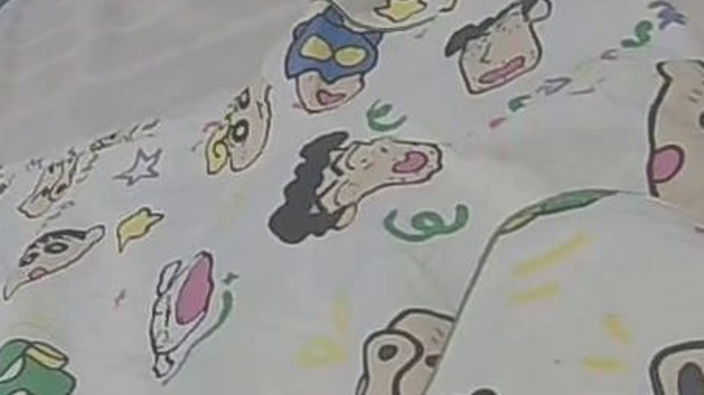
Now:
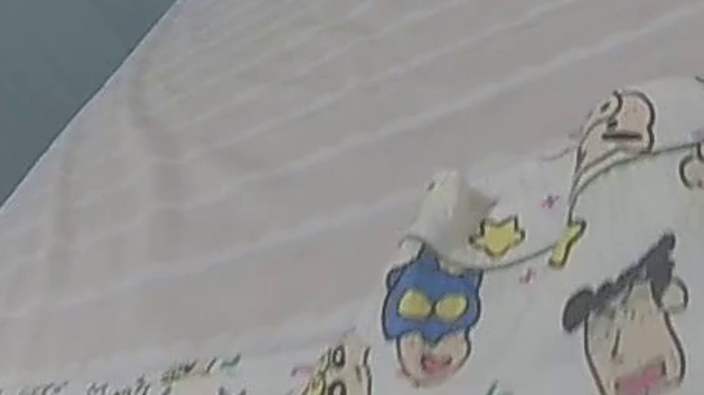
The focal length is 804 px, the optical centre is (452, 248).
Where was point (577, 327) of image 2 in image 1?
[456, 51]
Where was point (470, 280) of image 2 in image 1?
[370, 37]
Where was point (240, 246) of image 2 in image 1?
[172, 50]
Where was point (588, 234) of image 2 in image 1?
out of view
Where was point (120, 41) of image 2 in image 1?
out of view
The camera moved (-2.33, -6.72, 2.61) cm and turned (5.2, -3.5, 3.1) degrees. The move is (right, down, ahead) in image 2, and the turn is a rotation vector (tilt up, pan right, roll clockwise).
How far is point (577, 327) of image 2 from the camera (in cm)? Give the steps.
Match in image 1: (456, 51)
Lens distortion: small
Without the rotation = (456, 51) rotated by (-5.2, 3.5, -3.1) degrees = (496, 125)
Disparity in y = 125 − 327 = -202 px
Pixels from centre = 125 − 248 = -123 px
Depth = (focal length × move down − pixels from centre × move ahead) / disparity = (804 × (-6.72) − (-123) × 2.61) / (-202) = (-5402.88 − (-321.03)) / (-202) = -5081.85 / (-202) = 25.2 cm
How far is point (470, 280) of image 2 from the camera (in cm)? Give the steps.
Match in image 1: (370, 37)
Lens distortion: small
Without the rotation = (370, 37) rotated by (-5.2, 3.5, -3.1) degrees = (411, 117)
Disparity in y = 117 − 280 = -163 px
Pixels from centre = 117 − 248 = -131 px
Depth = (focal length × move down − pixels from centre × move ahead) / disparity = (804 × (-6.72) − (-131) × 2.61) / (-163) = (-5402.88 − (-341.91)) / (-163) = -5060.97 / (-163) = 31.0 cm
